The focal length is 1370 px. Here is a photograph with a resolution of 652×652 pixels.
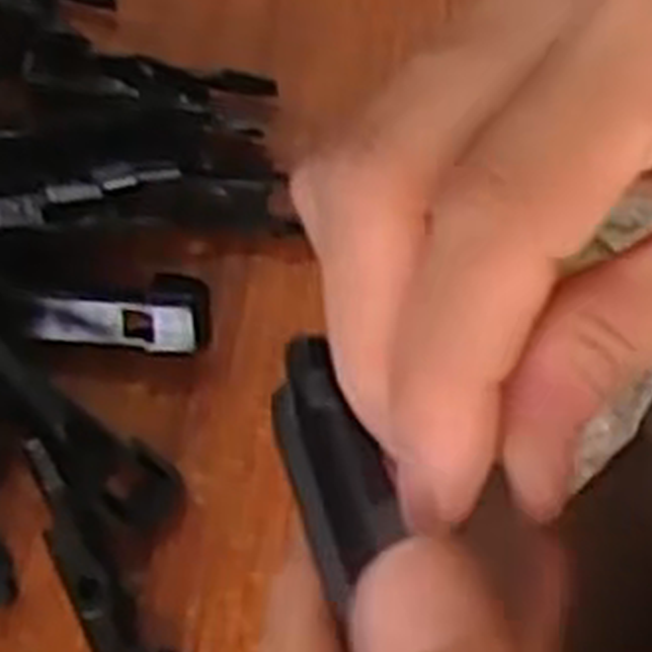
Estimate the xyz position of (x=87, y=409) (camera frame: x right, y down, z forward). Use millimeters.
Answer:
(-47, 16, 281)

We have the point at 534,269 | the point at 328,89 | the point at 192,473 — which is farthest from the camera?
the point at 328,89

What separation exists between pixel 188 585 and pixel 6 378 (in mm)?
52

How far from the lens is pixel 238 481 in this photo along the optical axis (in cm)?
27.3

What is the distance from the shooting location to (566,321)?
7.32 inches

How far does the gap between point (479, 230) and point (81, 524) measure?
4.75 inches

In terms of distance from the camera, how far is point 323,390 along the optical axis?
196 mm

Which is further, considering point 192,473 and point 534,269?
point 192,473

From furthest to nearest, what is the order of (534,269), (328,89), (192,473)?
(328,89), (192,473), (534,269)

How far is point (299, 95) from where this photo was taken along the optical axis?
1.003ft

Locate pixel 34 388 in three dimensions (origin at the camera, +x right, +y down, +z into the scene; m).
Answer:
(-0.055, 0.011, 0.269)

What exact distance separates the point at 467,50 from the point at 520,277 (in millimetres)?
33

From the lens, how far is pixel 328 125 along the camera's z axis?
0.301 meters

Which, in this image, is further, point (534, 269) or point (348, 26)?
point (348, 26)

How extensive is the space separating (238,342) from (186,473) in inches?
1.11

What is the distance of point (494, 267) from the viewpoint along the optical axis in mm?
169

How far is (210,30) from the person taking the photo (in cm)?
31.7

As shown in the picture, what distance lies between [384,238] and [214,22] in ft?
0.502

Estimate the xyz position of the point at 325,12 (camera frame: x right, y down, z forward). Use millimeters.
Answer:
(0, -73, 316)

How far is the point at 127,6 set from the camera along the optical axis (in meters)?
0.319

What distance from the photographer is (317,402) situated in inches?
7.72

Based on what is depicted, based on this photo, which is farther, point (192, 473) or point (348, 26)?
point (348, 26)
